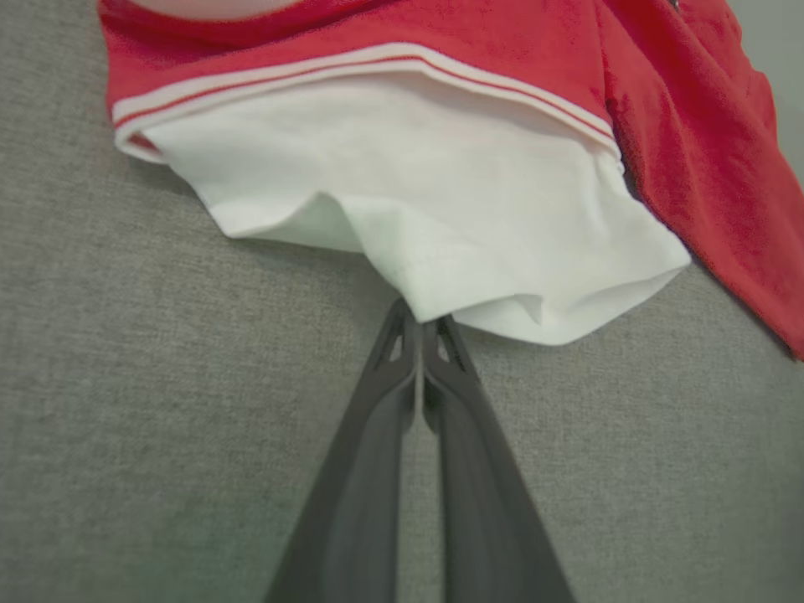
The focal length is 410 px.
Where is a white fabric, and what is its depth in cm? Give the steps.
Position in the image: (390, 166)
Edges: (225, 103), (653, 293)
Apparent span = √((653 − 225)² + (293 − 103)²) = 468 px
Physical span ≈ 14.2 cm
Distance = focal length × physical span / apparent span = 410 × 14.2 / 468 = 12.4 cm
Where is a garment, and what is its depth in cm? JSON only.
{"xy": [595, 65], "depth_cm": 15.1}
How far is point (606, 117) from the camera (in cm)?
15.5
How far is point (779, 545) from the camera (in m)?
0.172
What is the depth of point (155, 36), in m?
0.115
